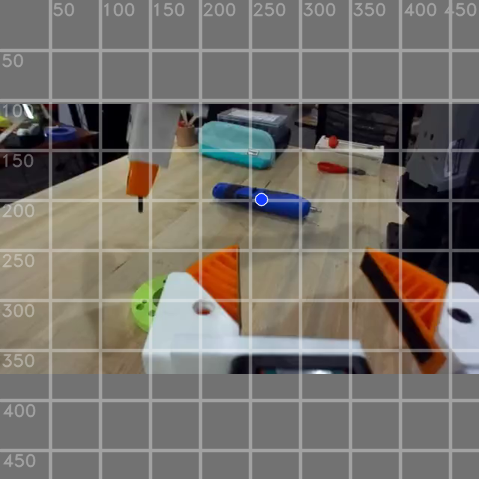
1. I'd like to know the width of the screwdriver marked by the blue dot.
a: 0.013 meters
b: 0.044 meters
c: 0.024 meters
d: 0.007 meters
b
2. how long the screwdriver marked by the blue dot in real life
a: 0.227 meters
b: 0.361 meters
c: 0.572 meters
a
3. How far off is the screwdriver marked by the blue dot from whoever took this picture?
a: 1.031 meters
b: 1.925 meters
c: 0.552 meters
c
